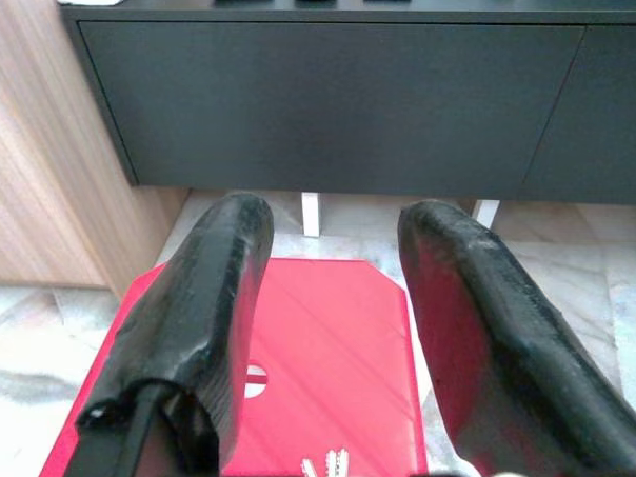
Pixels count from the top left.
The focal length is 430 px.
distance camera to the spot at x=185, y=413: 0.064 m.
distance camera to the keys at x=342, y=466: 0.292 m.
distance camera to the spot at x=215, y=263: 0.065 m.
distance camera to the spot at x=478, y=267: 0.066 m.
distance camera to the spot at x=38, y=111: 0.633 m.
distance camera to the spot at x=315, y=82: 0.711 m.
